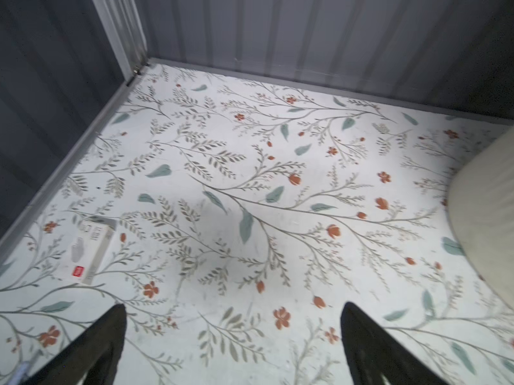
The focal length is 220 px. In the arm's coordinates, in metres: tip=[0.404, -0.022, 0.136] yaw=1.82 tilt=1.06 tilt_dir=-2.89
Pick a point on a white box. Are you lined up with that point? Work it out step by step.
White box: at (79, 265)
Going straight down, the gripper lands at: (230, 333)
Error right in the picture ≈ -0.147 m
Error up in the picture ≈ 0.053 m
Picture right, in the arm's axes = (cos(yaw), sin(yaw)) = (cos(1.82), sin(1.82)) = (-0.247, 0.969)
Picture up, in the arm's axes = (-sin(yaw), cos(yaw)) = (-0.969, -0.247)
Move = error right · picture right + error up · picture up = -0.147 · (-0.247, 0.969) + 0.053 · (-0.969, -0.247) = (-0.015, -0.156) m
Target = tip + move = (0.404, -0.022) + (-0.015, -0.156) = (0.389, -0.178) m
Distance to move = √((-0.015)² + (-0.156)²) = 0.157 m
Lined up (within 0.02 m)? 0.157 ≥ 0.02, so no
